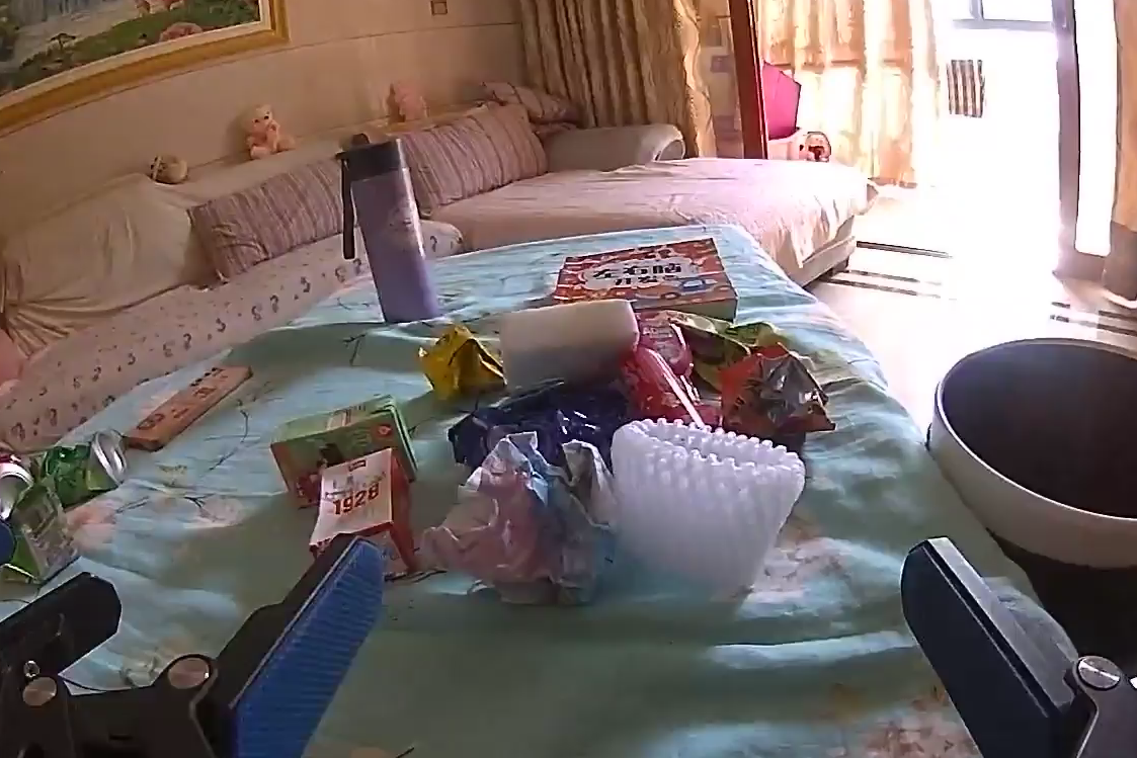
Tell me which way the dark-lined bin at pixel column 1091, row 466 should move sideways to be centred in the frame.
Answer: left
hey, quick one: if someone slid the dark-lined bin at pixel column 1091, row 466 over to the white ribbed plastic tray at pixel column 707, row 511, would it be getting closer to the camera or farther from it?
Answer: closer
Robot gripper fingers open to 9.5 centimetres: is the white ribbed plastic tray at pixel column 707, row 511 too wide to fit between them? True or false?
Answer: false
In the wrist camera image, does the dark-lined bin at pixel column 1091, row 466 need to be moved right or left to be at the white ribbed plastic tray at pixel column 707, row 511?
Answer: left
